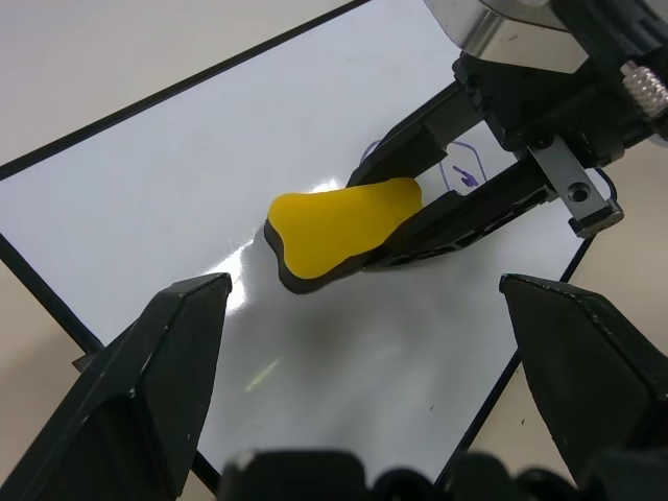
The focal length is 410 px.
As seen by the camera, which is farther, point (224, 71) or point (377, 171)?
point (224, 71)

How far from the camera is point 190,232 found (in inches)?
6.13

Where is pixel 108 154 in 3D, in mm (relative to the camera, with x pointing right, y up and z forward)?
(-85, 37, 154)

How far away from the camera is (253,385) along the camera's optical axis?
146mm

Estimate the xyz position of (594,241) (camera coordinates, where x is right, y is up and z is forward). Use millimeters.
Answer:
(155, 7, 243)

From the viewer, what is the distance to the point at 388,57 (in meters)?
0.23

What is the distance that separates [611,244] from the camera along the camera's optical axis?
9.56 inches

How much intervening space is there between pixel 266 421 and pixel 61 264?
0.286 ft

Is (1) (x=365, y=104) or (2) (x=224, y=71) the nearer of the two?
(2) (x=224, y=71)

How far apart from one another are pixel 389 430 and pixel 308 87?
6.30 inches

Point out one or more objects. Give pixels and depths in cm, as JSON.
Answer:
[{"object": "yellow eraser", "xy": [340, 229], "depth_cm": 15.0}, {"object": "blue drawing", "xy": [460, 171], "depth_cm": 22.0}]

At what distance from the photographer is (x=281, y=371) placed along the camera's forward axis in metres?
0.15

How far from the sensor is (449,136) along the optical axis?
16.1 cm

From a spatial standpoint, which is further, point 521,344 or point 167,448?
point 521,344

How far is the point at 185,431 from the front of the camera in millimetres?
74

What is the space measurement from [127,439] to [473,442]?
0.491ft

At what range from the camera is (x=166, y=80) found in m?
0.18

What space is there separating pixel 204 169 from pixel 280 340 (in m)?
0.07
